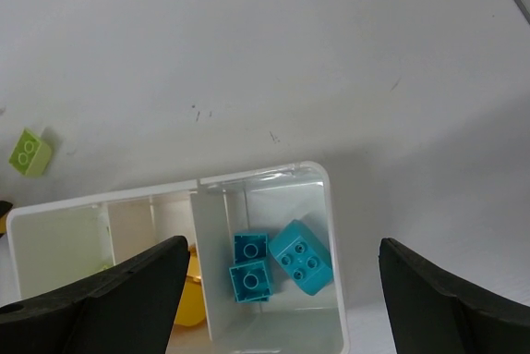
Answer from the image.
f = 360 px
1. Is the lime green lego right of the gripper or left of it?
left
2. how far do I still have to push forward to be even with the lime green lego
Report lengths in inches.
8.7 inches
